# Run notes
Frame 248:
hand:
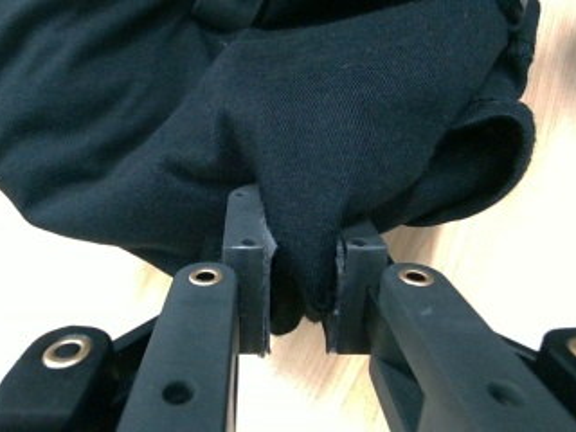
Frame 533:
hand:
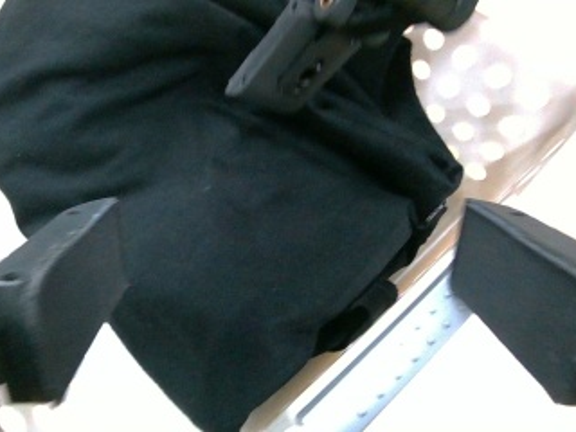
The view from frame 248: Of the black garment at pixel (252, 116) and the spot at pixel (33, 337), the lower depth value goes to the black garment at pixel (252, 116).
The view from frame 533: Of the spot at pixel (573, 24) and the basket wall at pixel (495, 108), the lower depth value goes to the basket wall at pixel (495, 108).
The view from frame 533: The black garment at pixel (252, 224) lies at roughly 153 millimetres from the camera.
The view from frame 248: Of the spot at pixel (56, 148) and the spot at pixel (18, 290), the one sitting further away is the spot at pixel (18, 290).
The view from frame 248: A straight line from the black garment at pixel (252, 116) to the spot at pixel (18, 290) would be 266 millimetres long.
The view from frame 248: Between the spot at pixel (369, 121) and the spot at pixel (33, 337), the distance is 254 millimetres.
